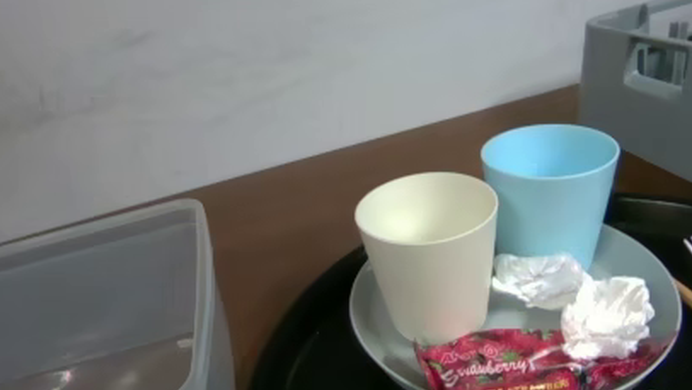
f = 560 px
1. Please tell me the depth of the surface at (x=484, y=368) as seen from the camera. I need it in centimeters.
28.5 centimeters
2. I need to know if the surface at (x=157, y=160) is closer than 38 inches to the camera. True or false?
True
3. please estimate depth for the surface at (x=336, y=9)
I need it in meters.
0.580 meters
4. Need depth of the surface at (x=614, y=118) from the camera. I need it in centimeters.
52.2 centimeters
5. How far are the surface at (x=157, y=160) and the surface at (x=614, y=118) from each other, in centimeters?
45.7 centimeters
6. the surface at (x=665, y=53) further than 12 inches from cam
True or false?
True
